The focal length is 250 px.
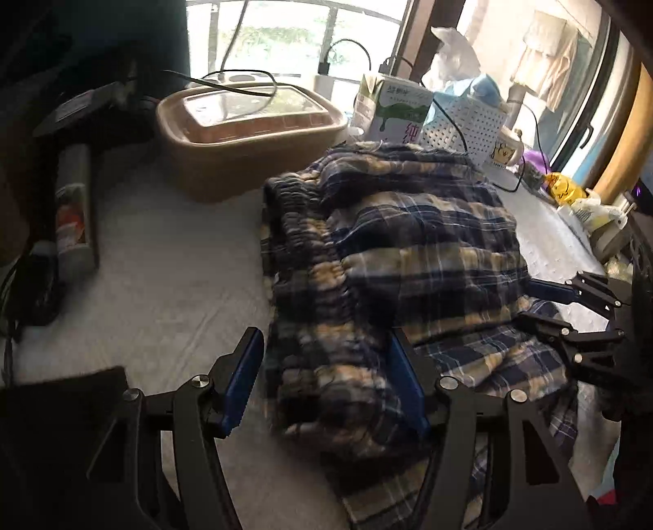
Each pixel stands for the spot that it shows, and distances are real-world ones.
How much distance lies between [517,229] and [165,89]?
0.442 metres

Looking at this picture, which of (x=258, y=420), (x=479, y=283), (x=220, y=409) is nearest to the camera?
(x=220, y=409)

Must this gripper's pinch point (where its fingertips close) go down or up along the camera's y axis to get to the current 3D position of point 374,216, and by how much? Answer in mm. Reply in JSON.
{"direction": "up", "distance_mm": 60}

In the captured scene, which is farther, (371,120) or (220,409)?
(371,120)

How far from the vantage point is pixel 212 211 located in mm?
176

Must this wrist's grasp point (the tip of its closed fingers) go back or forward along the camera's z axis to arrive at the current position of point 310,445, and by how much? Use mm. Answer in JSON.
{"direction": "back", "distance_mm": 36}

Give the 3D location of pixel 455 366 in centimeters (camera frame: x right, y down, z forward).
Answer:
(6.5, 4.8, 10.6)

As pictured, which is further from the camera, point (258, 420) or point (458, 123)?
point (458, 123)

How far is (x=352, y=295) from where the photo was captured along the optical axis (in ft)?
0.358

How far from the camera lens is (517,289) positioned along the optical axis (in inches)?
5.80

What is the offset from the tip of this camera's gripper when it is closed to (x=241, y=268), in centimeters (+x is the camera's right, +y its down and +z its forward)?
(-5.2, -3.6, 2.0)

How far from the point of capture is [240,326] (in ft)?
0.422

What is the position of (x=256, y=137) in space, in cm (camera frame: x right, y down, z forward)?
(-4.6, -9.0, 14.8)

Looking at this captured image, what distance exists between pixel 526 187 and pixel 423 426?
1.622 ft

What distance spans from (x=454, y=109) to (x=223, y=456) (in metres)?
0.394

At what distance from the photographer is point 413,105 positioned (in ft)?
0.626

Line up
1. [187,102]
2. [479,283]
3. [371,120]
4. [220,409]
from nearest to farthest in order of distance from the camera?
[220,409], [479,283], [187,102], [371,120]

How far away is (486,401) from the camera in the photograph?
0.063 metres

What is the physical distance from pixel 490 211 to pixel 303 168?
0.164 m

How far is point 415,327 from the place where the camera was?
0.375 ft

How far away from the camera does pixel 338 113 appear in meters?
0.204

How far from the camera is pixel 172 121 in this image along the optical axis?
13.4 cm

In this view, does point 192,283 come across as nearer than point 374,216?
No

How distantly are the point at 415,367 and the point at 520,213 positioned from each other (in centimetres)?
35.0

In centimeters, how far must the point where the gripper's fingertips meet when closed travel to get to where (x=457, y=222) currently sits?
10.1

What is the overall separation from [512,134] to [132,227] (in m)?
0.554

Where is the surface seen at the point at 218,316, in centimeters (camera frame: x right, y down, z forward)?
(-5.9, 2.6, 12.9)
